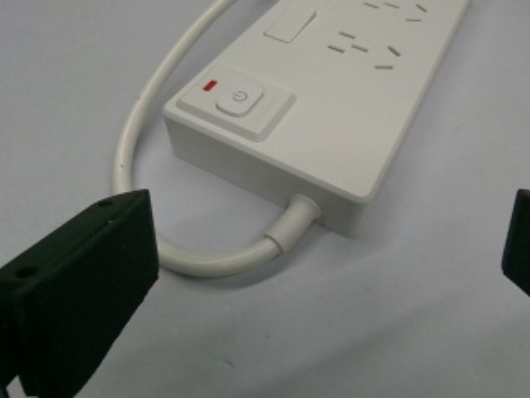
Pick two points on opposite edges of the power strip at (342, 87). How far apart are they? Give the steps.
Physical size ≈ 8.3 cm
Edge pixels: (239, 38), (410, 120)
Size in pixels = √((410 − 239)² + (120 − 38)²) = 190 px
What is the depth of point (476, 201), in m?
0.15
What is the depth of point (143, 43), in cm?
19.2
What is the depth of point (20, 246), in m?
0.13
